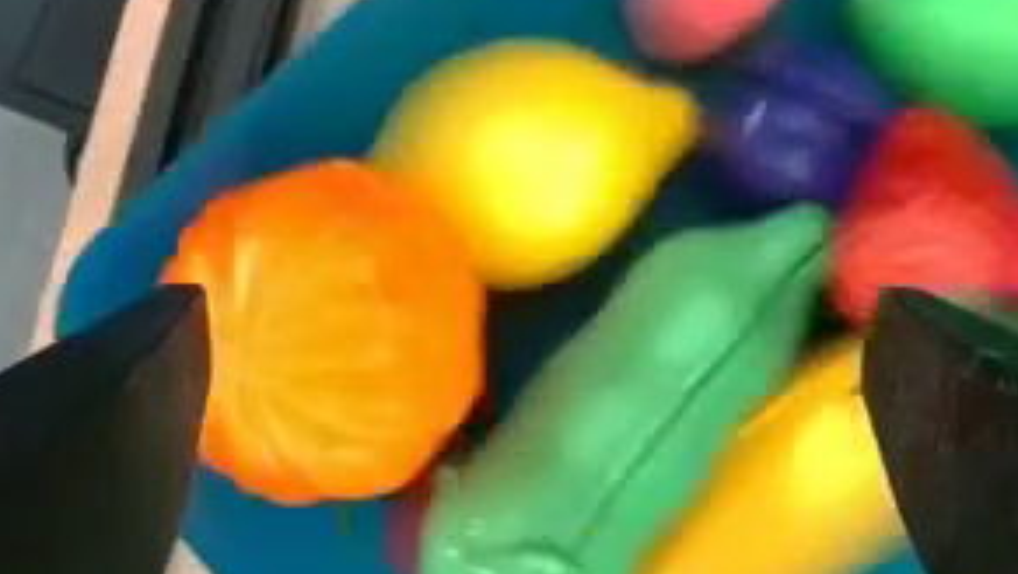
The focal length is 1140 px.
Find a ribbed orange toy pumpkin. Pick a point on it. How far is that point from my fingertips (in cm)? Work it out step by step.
Where the fingertips would meet: at (546, 339), depth: about 11.0 cm
Ribbed orange toy pumpkin: at (327, 257), depth: about 16.1 cm
Forward = object depth - fingertip depth = 16.1 - 11.0 = 5.1 cm
Right of the fingertips: about -2.6 cm
Down from the fingertips: about -0.3 cm
Distance = sqrt(forward^2 + right^2 + down^2) = sqrt(5.1^2 + (-2.6)^2 + (-0.3)^2) = 5.7 cm
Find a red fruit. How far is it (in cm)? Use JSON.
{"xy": [946, 232], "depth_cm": 16.1}
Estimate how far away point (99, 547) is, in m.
0.08
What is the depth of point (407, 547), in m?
0.17
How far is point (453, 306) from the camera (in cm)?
16.8
